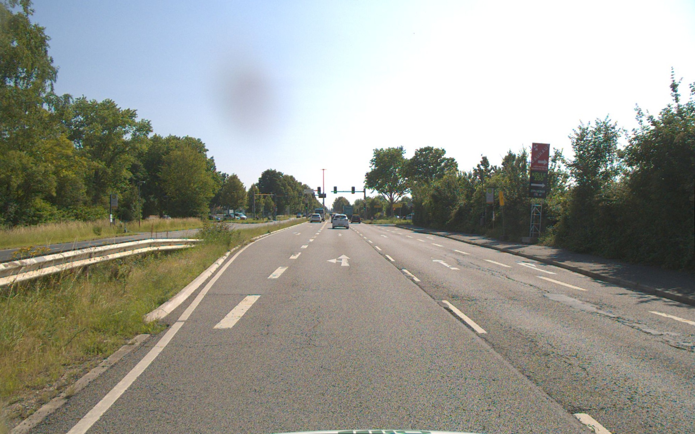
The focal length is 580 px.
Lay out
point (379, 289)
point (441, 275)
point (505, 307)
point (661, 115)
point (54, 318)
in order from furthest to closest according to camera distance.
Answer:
point (661, 115) → point (441, 275) → point (379, 289) → point (505, 307) → point (54, 318)

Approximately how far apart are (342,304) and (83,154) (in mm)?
70259

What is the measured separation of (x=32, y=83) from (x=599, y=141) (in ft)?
100

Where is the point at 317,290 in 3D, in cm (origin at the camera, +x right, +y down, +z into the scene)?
(-75, 154, 1221)

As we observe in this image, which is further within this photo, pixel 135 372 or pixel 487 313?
pixel 487 313

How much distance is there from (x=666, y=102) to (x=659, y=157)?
1.81 meters

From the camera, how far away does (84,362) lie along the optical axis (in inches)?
260

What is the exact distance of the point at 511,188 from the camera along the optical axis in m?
39.3

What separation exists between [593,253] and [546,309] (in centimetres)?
1206

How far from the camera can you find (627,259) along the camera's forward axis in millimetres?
19736

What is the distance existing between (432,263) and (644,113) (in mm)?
9077

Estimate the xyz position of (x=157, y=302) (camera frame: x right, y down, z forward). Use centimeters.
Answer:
(-344, 150, 1026)

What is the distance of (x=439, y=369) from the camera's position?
612 cm

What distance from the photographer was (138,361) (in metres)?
6.75

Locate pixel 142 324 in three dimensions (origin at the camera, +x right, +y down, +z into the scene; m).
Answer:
(-2.90, 1.45, 8.03)

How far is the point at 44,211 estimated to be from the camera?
5551 cm

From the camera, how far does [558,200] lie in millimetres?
34048

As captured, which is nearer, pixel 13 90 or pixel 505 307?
pixel 505 307

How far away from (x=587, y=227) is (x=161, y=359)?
22.4 meters

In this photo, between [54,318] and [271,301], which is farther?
[271,301]

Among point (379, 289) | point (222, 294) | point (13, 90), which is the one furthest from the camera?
point (13, 90)

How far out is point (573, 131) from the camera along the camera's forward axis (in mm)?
25593

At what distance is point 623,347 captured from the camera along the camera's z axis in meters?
7.33
